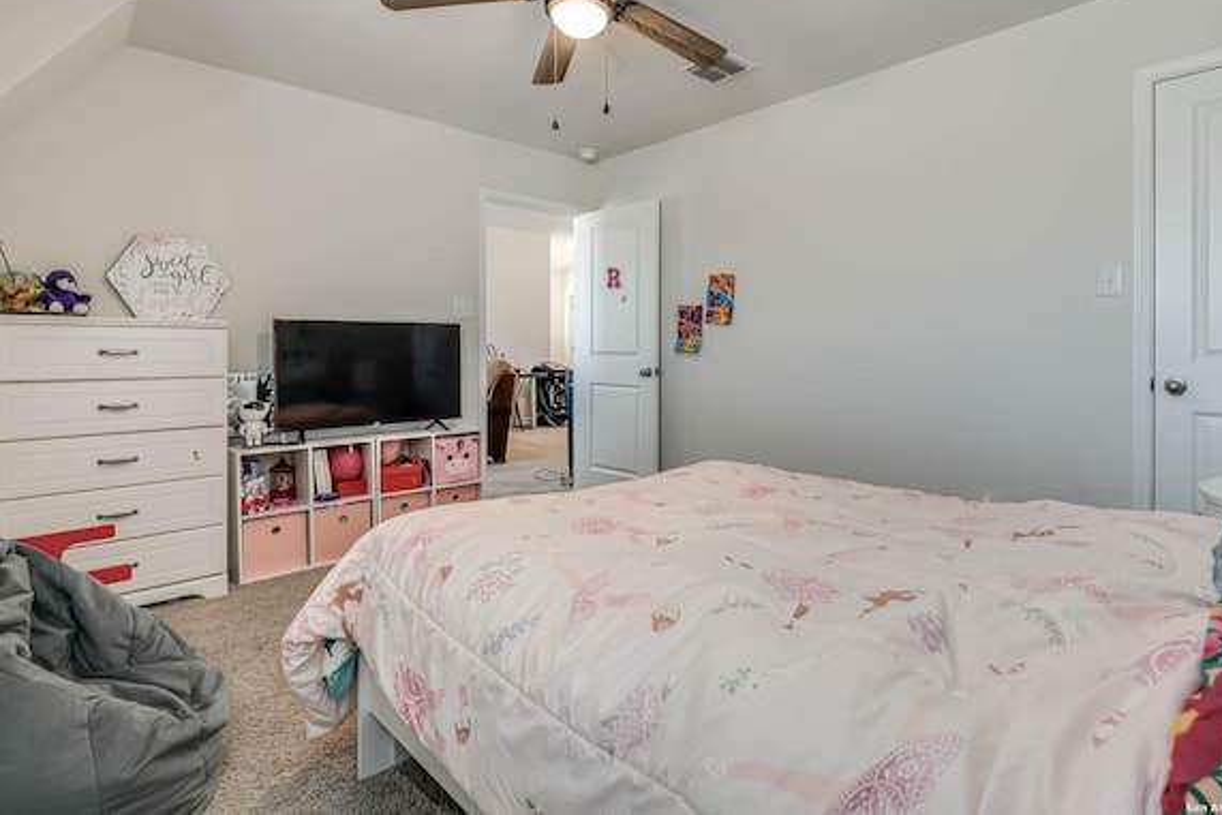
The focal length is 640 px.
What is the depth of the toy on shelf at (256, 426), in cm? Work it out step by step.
Opposite edges: (254, 400), (254, 446)
Physical size: about 21.8 cm
Size in the image = 446 - 400 = 46 px
Distance = focal length * physical size / size in the image = 640 * 21.8 / 46 = 303.3 cm
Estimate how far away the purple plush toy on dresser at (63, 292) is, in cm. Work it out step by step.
Opposite edges: (41, 296), (92, 296)
Physical size: about 20.4 cm
Size in the image = 92 - 41 = 51 px
Distance = focal length * physical size / size in the image = 640 * 20.4 / 51 = 256.0 cm
